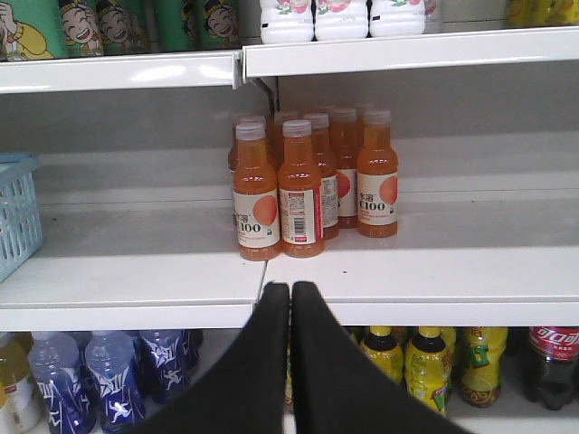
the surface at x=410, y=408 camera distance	6.5cm
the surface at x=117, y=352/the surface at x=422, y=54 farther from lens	the surface at x=117, y=352
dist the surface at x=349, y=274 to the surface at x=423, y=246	14.2cm
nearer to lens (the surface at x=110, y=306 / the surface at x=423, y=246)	the surface at x=110, y=306
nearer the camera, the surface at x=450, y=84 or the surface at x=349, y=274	the surface at x=349, y=274
